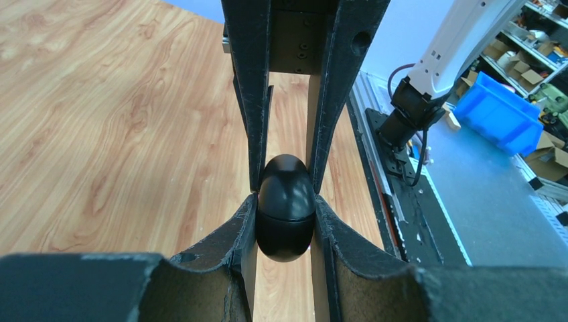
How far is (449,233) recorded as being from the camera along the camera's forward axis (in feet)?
1.595

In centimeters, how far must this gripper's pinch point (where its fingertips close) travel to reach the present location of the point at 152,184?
24.4

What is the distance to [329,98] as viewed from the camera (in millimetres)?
132

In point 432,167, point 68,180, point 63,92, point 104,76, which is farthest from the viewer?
point 432,167

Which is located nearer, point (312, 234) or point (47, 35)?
point (312, 234)

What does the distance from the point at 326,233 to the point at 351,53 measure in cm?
7.7

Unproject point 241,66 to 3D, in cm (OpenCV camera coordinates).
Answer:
(-2.1, -4.2, 12.5)

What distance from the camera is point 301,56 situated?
16.0cm

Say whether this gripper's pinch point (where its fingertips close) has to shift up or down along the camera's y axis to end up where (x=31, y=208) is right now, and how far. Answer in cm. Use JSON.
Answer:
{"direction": "down", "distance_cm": 2.5}

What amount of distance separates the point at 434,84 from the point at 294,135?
0.243 m

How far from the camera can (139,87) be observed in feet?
1.423

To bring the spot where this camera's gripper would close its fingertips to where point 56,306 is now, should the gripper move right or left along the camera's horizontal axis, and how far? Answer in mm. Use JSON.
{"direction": "left", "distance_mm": 23}

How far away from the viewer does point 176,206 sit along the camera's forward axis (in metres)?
0.328

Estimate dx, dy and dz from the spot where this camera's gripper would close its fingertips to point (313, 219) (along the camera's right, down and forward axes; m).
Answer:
(0.011, 0.005, -0.032)

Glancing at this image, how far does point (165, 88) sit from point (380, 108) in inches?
19.41

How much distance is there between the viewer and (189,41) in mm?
577

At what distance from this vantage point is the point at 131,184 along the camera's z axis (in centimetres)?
32.5

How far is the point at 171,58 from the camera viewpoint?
1.690ft

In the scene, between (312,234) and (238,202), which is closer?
(312,234)

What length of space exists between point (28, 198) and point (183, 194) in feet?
0.465

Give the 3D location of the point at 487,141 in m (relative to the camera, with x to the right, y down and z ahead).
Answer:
(0.592, -0.067, 0.855)

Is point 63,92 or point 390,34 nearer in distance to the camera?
point 63,92

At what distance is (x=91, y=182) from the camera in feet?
1.012

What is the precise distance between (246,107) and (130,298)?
0.110 metres

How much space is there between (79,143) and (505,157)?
994 millimetres

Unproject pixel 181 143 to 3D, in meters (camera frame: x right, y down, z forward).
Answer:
(-0.147, -0.027, 0.393)

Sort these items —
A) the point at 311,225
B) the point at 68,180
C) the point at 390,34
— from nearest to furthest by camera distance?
the point at 311,225 → the point at 68,180 → the point at 390,34
